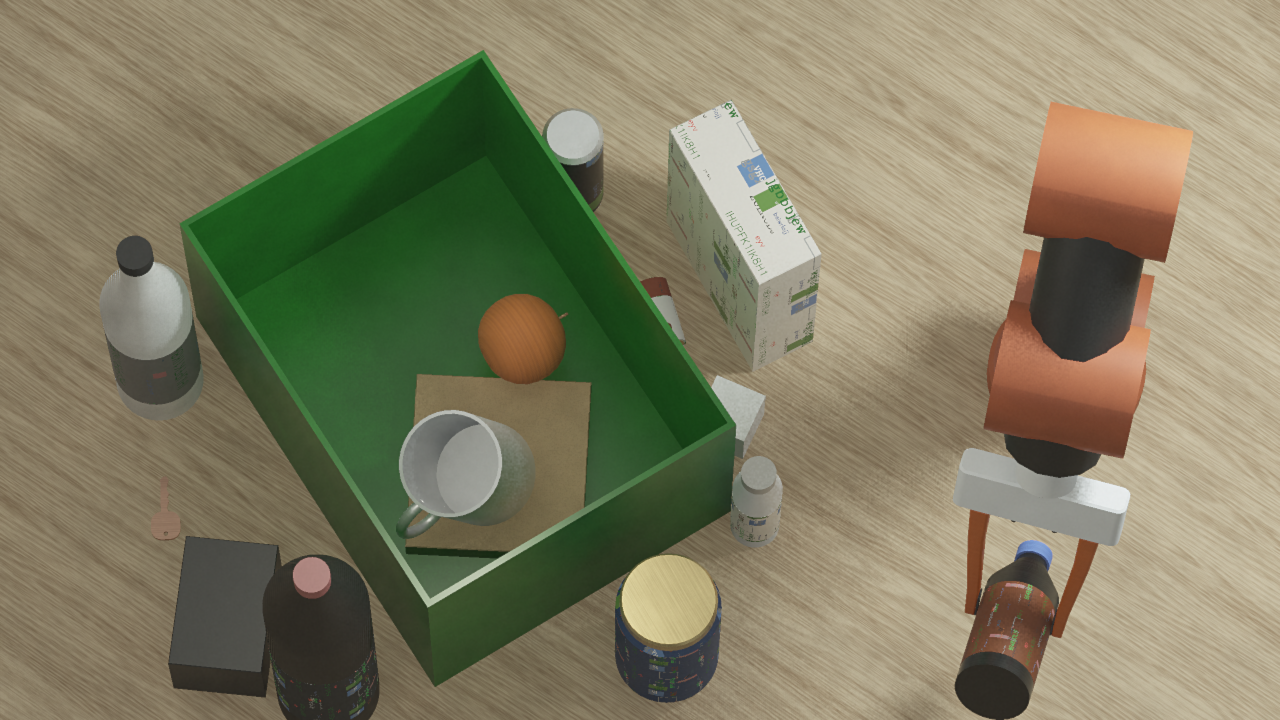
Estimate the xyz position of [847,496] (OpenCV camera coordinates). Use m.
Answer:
(0.180, 0.118, 5.008)

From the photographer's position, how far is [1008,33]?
203.25 inches

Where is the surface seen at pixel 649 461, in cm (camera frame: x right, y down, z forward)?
(0.8, 8.8, 501.5)

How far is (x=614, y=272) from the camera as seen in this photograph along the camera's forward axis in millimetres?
4886

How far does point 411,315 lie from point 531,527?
230 mm

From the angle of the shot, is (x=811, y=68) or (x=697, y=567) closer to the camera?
(x=697, y=567)

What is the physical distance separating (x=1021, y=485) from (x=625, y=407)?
0.519m

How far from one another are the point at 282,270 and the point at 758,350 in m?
0.427

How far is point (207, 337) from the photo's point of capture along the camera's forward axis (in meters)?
5.055

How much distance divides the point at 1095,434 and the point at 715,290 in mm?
597

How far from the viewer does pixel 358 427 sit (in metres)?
5.024

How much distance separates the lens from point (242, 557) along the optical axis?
4.910m

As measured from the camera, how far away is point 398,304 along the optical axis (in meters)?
5.064

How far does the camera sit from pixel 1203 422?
5.034 metres

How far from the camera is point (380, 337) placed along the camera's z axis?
16.579 feet

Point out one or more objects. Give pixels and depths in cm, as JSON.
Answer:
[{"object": "key", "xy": [165, 517], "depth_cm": 499.3}]
